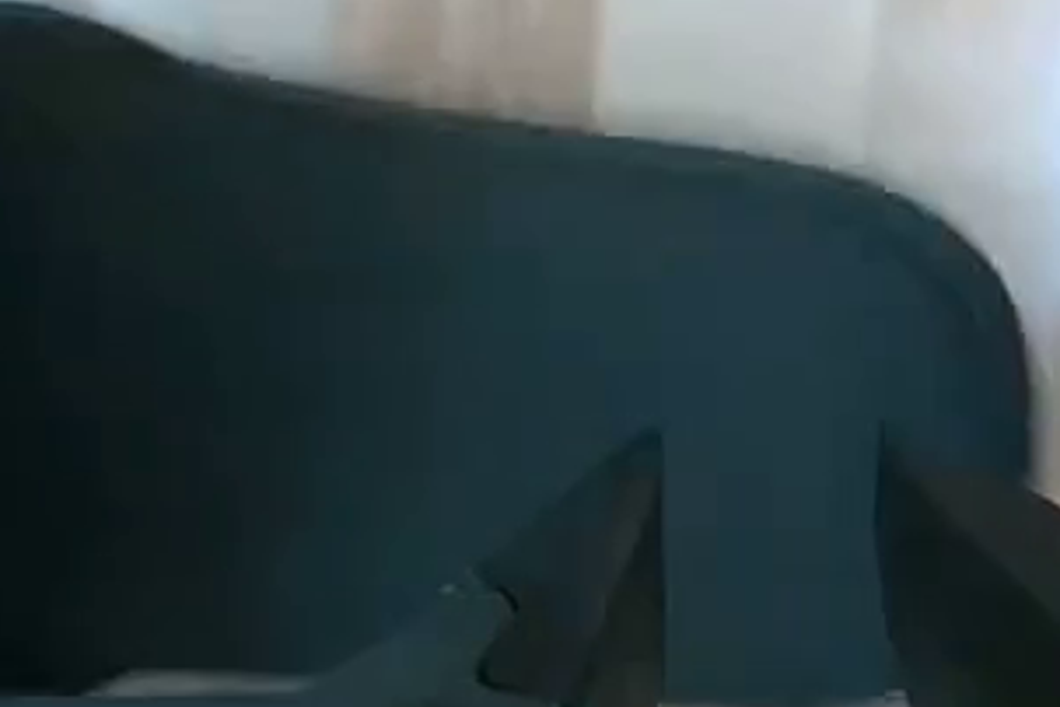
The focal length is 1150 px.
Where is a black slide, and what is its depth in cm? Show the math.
Position in the image: (89, 348)
Edge pixels: (276, 669), (290, 88)
Size in the image = sqrt((290 - 276)**2 + (669 - 88)**2) = 581 px
Actual size ~ 8.1 cm
Depth = focal length * actual size / size in the image = 1150 * 8.1 / 581 = 16.0 cm
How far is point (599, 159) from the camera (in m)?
0.149
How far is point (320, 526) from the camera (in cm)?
15.6
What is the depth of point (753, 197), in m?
0.147
